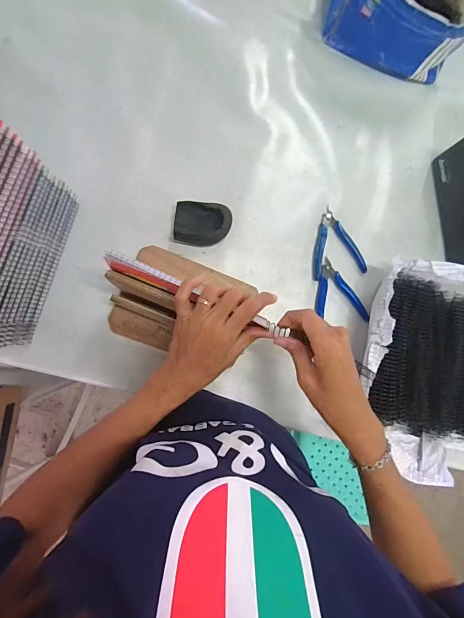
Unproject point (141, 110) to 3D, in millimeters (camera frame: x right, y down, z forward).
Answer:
(-137, -303, 516)

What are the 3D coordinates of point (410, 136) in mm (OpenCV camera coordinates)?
(307, -295, 581)

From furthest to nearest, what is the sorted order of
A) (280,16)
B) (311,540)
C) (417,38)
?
(280,16) > (417,38) > (311,540)

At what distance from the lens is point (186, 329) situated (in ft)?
1.208

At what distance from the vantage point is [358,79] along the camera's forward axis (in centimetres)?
56.3

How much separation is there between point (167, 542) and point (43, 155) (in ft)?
1.652

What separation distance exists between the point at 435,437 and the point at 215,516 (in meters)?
0.433

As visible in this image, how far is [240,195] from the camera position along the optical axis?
53.8 cm

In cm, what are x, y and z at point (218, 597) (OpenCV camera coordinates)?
(-0.8, 17.2, 20.2)

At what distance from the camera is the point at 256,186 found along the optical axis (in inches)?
21.32

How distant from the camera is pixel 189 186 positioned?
528mm

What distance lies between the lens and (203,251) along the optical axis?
531 mm

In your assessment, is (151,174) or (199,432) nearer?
(199,432)

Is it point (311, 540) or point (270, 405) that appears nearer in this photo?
point (311, 540)

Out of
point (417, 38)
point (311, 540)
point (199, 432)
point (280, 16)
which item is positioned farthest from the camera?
point (280, 16)

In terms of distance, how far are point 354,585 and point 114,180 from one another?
53.2cm

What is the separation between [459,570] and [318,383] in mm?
1600

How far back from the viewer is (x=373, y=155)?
57.2 centimetres

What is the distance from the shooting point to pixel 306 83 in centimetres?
55.1

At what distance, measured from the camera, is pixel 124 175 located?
50.8 cm

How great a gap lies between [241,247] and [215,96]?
0.781 feet

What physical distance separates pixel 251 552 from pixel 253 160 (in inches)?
19.99
